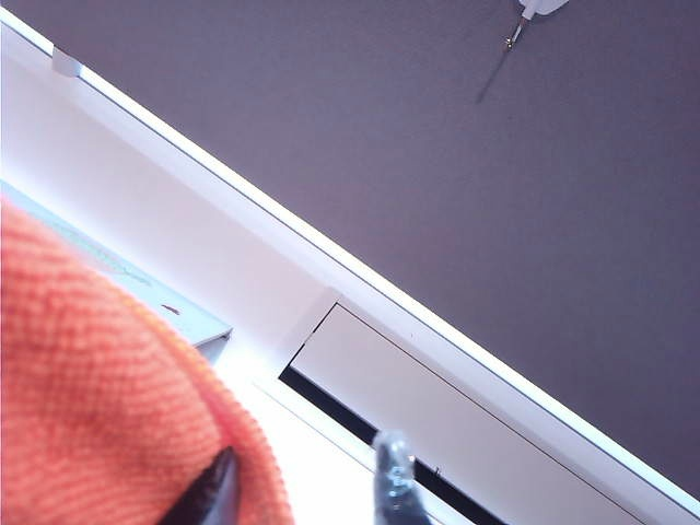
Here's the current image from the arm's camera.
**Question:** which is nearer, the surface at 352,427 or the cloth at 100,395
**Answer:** The cloth at 100,395 is closer.

